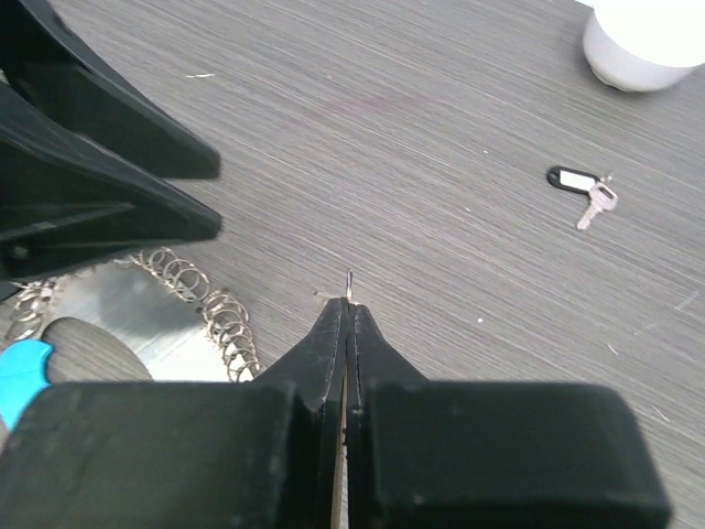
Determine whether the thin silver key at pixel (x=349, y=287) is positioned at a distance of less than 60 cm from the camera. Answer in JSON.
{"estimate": true}
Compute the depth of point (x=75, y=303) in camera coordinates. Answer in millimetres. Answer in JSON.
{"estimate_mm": 274}
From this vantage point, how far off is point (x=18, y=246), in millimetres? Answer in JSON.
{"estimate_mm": 159}
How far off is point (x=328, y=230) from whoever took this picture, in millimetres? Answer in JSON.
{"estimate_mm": 316}
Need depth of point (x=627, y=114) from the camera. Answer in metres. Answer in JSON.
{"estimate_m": 0.403}
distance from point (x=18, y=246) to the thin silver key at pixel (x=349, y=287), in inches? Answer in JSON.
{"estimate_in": 7.2}
